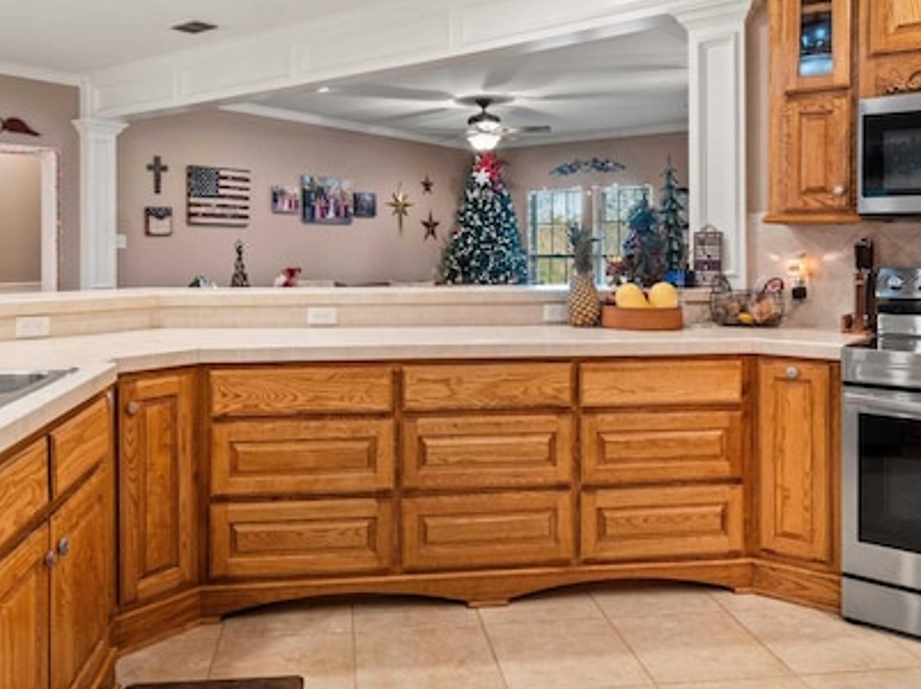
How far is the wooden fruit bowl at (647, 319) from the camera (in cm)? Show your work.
Endpoints: (601, 316), (683, 320)
Actual span: about 31.7 cm
Span in pixels = sqrt((683 - 601)^2 + (320 - 316)^2) = 82 px
Focal length: about 830 px
Depth = focal length * actual span / span in pixels = 830 * 31.7 / 82 = 320.9 cm
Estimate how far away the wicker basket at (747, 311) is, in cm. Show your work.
Endpoints: (710, 308), (784, 308)
Actual span: about 29.1 cm
Span in pixels = 784 - 710 = 74 px
Depth = focal length * actual span / span in pixels = 830 * 29.1 / 74 = 326.4 cm
